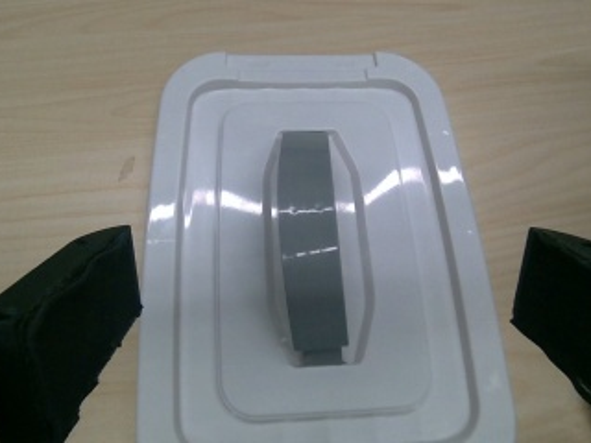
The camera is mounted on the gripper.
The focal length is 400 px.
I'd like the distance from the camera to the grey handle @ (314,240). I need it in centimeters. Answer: Looks like 16.8 cm.
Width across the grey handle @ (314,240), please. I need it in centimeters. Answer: Just about 2.5 cm.
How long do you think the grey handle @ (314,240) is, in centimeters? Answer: My estimate is 11.4 cm.
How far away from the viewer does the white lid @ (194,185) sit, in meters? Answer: 0.215 m.
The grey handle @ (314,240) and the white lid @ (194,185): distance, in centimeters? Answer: They're about 8.2 cm apart.
